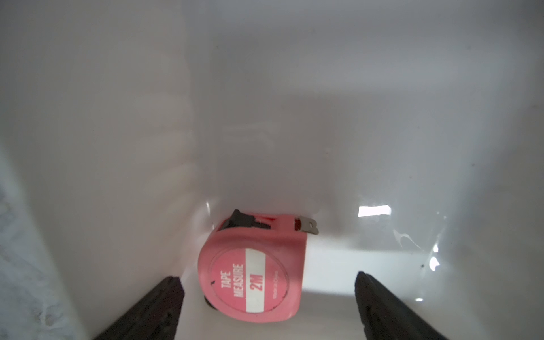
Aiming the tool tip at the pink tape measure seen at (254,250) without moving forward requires 8 mm left and 15 mm up.
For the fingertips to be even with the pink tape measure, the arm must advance 7 mm.
